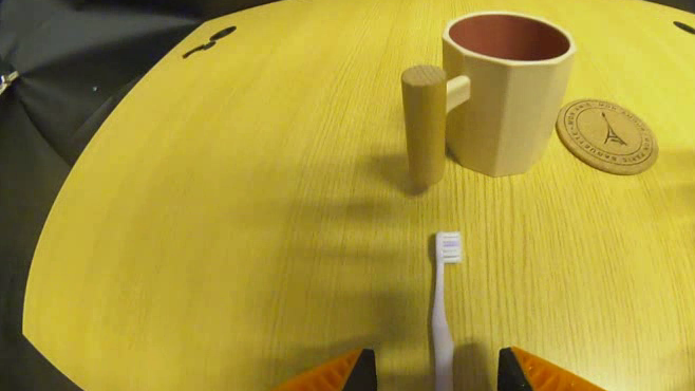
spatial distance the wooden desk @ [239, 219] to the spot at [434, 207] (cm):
15
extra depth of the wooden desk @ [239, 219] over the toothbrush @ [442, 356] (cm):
10
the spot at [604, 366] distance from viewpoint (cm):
12
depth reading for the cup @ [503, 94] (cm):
16
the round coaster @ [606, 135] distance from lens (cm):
21
